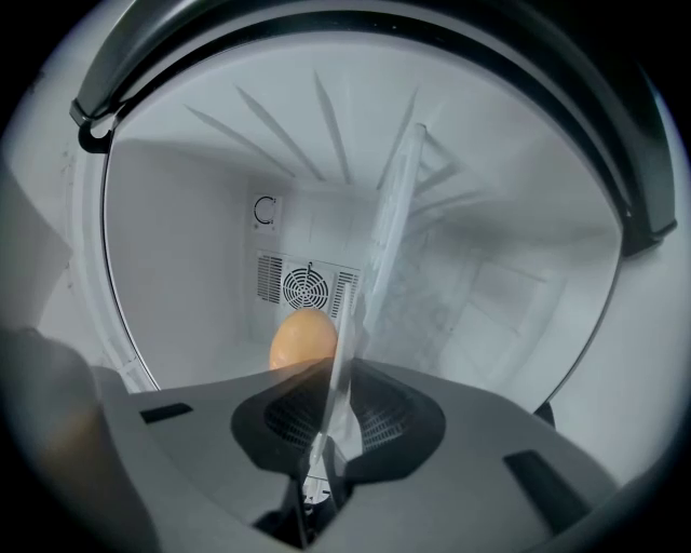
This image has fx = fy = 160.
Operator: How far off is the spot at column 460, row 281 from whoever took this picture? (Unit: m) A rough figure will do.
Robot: 0.23 meters.
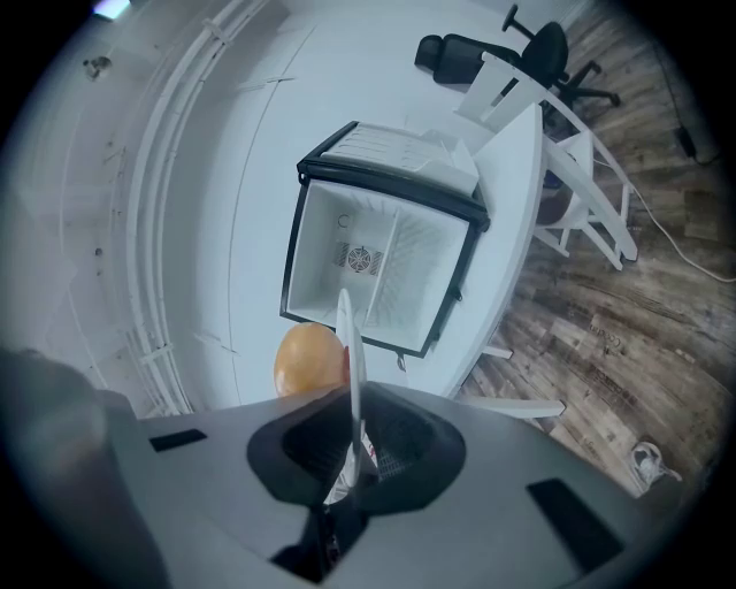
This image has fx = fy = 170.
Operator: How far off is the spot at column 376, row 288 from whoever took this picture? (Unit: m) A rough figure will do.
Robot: 0.60 meters.
